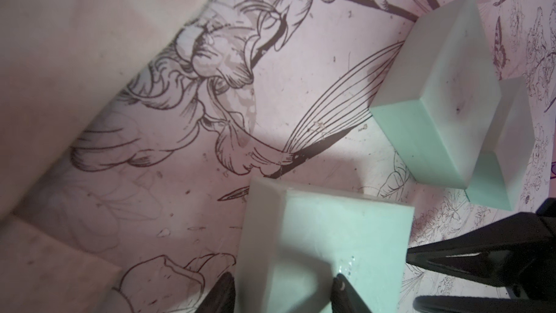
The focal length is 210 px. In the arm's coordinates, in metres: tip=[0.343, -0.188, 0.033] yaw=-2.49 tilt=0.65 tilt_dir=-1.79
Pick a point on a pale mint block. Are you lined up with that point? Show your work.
Pale mint block: at (439, 95)
Where the gripper would land, going straight down: (283, 285)
Offset right in the image ≈ 0.101 m
Offset up in the image ≈ 0.091 m
Image right, in the arm's axes = (cos(yaw), sin(yaw)) = (cos(-2.49), sin(-2.49)) = (-0.795, -0.606)
Image up, in the arm's axes = (-sin(yaw), cos(yaw)) = (0.606, -0.795)
Move = offset right × image right + offset up × image up = 0.101 × (-0.795, -0.606) + 0.091 × (0.606, -0.795) = (-0.025, -0.134) m
Target = tip + move = (0.343, -0.188) + (-0.025, -0.134) = (0.318, -0.322) m
Distance to move = √((-0.025)² + (-0.134)²) = 0.136 m
Lined up (within 0.02 m)? 0.136 ≥ 0.02, so no
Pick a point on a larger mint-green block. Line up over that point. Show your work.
Larger mint-green block: at (496, 185)
Where the gripper would land, going straight down: (283, 285)
Offset right in the image ≈ 0.238 m
Offset up in the image ≈ 0.027 m
Image right, in the arm's axes = (cos(yaw), sin(yaw)) = (cos(-2.49), sin(-2.49)) = (-0.795, -0.606)
Image up, in the arm's axes = (-sin(yaw), cos(yaw)) = (0.606, -0.795)
Move = offset right × image right + offset up × image up = 0.238 × (-0.795, -0.606) + 0.027 × (0.606, -0.795) = (-0.173, -0.166) m
Target = tip + move = (0.343, -0.188) + (-0.173, -0.166) = (0.170, -0.354) m
Distance to move = √((-0.173)² + (-0.166)²) = 0.240 m
Already lined up (within 0.02 m)? 0.240 ≥ 0.02, so no
